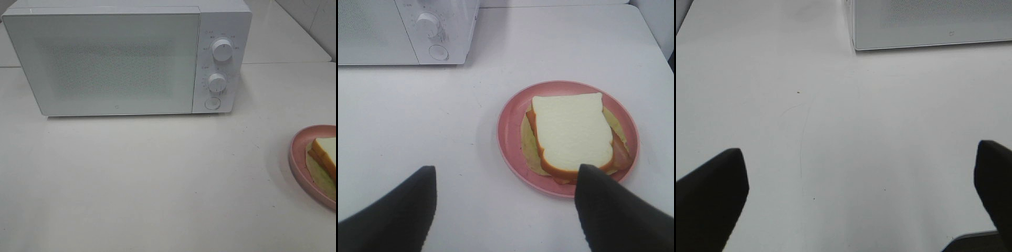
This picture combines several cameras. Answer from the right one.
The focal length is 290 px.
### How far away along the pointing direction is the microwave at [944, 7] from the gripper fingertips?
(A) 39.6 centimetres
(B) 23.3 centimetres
A

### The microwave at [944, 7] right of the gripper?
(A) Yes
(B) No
A

